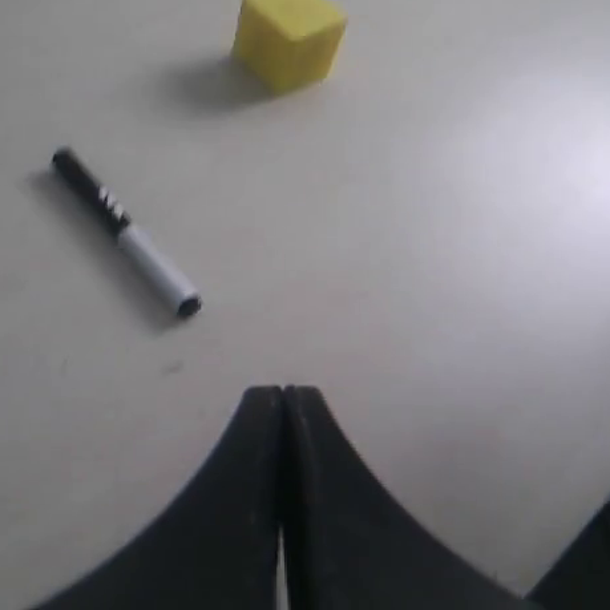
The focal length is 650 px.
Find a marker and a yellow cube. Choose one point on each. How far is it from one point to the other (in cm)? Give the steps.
Marker: at (165, 277), depth: about 39.0 cm
Yellow cube: at (289, 25), depth: about 48.4 cm
Offset in the image plane: about 19.8 cm
Depth offset = 48.4 - 39.0 = 9.4 cm
Straight-line distance = sqrt(offset in the image plane^2 + depth offset^2) = sqrt(19.8^2 + 9.4^2) = 21.9 cm
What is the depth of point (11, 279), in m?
0.38
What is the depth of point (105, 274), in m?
0.40
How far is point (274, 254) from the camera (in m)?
0.43
